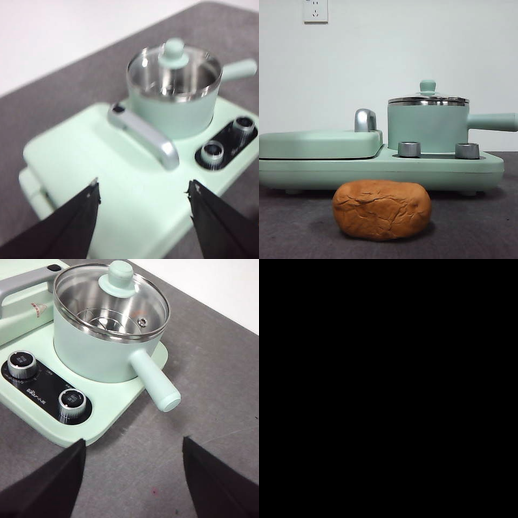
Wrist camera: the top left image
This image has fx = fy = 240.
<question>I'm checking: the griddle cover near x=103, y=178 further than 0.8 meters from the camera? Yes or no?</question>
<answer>no</answer>
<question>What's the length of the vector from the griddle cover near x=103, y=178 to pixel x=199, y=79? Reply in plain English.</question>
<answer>Just about 0.260 meters.</answer>
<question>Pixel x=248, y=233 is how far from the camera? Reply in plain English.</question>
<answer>I'd estimate 0.072 meters.</answer>
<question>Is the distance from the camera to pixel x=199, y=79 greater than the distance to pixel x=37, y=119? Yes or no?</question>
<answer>no</answer>
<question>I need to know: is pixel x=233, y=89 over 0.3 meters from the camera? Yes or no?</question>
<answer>yes</answer>
